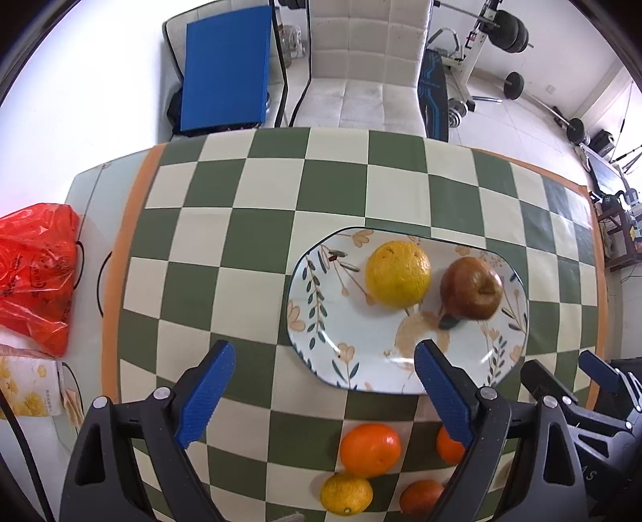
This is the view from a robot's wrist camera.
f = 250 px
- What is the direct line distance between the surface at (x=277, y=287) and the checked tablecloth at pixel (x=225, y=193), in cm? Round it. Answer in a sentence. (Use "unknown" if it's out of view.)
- Taking depth into account, the surface at (x=277, y=287) and the checked tablecloth at pixel (x=225, y=193) are 14 centimetres apart.
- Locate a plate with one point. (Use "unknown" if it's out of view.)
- (x=321, y=341)
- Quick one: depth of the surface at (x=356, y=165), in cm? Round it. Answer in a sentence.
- In camera coordinates, the surface at (x=356, y=165) has a depth of 28 centimetres.
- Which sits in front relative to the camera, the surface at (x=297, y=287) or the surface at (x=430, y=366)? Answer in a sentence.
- Between the surface at (x=297, y=287) and the surface at (x=430, y=366), the lens is nearest to the surface at (x=430, y=366).
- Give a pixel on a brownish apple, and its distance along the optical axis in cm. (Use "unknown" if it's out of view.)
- (x=472, y=287), 19 centimetres
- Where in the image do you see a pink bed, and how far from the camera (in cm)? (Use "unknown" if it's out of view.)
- unknown
